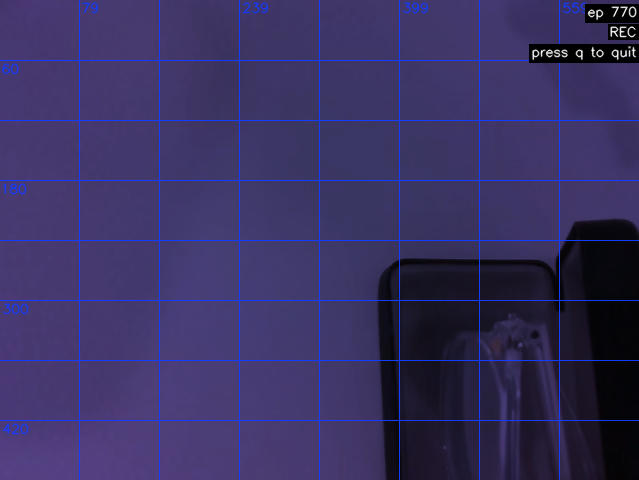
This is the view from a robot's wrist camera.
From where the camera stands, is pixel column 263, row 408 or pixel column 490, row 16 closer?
pixel column 263, row 408
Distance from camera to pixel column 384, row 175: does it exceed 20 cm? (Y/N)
Y
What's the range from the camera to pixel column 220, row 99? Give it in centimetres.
26.6
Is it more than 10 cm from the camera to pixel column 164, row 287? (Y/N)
Y
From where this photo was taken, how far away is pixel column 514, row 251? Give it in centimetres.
27.6
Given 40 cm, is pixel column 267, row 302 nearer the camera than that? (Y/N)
Y
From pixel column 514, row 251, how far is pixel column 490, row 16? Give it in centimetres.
12.0
